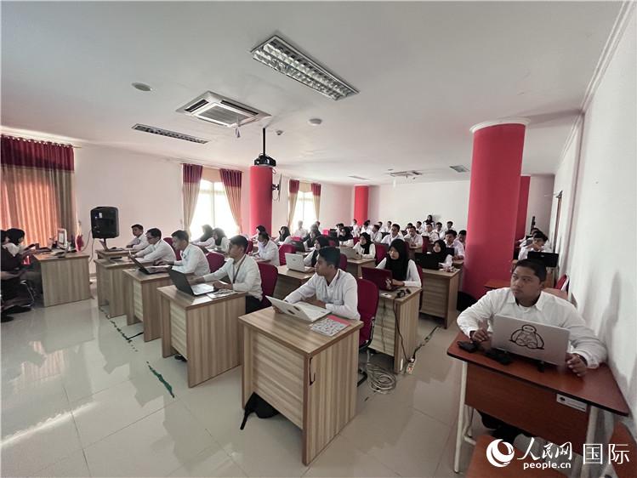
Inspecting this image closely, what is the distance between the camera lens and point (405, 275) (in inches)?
130

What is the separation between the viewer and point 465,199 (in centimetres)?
1040

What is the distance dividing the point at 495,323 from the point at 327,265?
1258 millimetres

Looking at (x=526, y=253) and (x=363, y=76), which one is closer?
(x=363, y=76)

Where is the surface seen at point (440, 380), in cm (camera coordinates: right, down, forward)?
(124, 144, 262)

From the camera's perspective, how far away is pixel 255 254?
5.09 metres

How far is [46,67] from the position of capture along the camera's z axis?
95.5 inches

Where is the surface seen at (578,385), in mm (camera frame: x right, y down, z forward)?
(1334, 750, 1317)

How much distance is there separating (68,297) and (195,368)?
12.6ft

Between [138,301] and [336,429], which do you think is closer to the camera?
[336,429]

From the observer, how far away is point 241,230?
28.1 ft

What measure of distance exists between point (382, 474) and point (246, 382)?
115 cm

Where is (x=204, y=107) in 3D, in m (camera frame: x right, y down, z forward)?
(-1.42, -1.64, 3.22)

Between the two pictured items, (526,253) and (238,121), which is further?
(526,253)

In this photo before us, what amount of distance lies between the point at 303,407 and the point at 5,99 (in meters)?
4.98

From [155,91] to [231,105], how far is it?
824mm

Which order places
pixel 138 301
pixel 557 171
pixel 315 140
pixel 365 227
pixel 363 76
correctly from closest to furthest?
pixel 363 76 < pixel 138 301 < pixel 315 140 < pixel 557 171 < pixel 365 227

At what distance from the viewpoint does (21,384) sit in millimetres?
2466

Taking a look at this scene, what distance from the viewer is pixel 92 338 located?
332 centimetres

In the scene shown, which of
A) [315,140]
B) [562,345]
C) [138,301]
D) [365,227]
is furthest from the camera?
[365,227]

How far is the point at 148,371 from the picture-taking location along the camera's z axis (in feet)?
8.80

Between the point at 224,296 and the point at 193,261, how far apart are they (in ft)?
3.40

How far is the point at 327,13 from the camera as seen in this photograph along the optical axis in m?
1.70
